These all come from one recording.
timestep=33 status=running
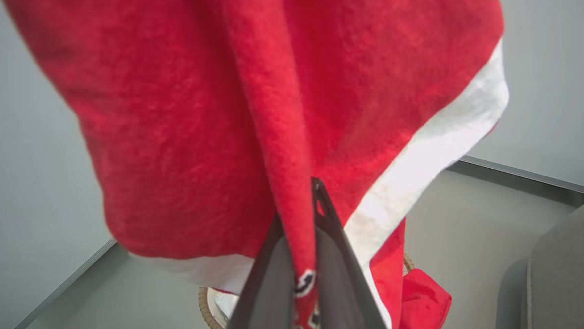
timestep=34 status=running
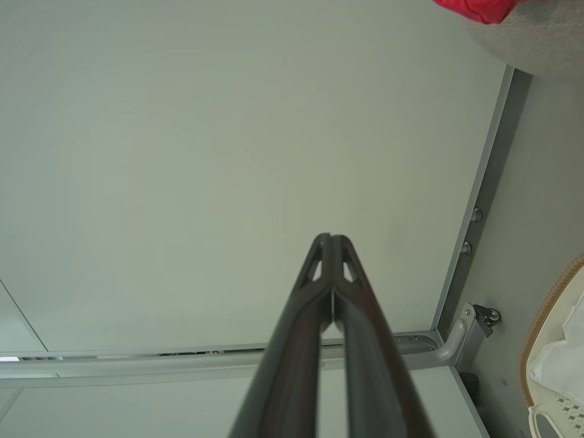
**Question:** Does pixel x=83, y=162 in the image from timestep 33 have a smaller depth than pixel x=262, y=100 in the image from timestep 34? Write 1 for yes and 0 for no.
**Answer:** 1

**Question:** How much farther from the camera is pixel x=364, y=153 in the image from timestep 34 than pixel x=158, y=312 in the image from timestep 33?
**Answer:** 13.7 centimeters.

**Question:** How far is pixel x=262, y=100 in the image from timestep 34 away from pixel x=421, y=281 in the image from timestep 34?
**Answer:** ~61.4 centimeters.

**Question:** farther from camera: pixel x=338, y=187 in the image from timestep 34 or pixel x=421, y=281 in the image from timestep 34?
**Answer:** Pixel x=421, y=281 in the image from timestep 34.

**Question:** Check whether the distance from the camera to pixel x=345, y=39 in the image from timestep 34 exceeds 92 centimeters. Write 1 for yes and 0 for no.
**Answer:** 0

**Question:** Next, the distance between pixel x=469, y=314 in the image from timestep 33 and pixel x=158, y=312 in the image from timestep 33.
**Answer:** ~58.4 centimeters.

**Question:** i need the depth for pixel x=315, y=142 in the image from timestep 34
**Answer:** ~60.5 centimeters.

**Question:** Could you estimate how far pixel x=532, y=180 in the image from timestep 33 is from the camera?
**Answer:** ~55.3 centimeters.

